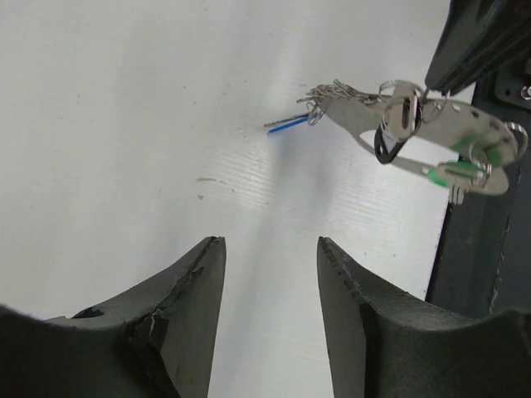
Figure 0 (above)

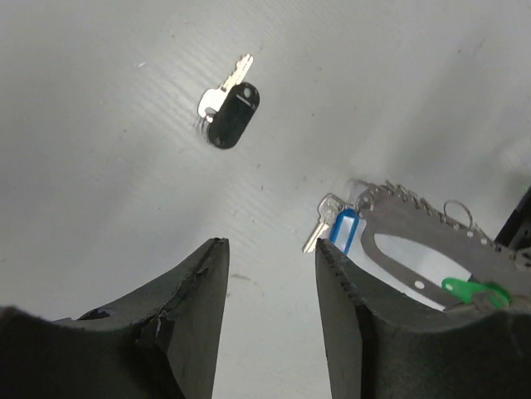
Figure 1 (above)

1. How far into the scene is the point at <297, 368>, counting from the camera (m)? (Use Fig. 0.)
The point at <297, 368> sits about 0.332 m away.
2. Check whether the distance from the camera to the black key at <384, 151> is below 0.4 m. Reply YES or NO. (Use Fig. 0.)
YES
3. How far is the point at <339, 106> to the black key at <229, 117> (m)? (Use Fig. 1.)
About 0.091 m apart.
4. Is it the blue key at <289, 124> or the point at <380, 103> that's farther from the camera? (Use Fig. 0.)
The blue key at <289, 124>.
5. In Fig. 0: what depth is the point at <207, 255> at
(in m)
It's roughly 0.118 m from the lens.
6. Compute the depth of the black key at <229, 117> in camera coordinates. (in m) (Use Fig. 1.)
It's 0.249 m away.
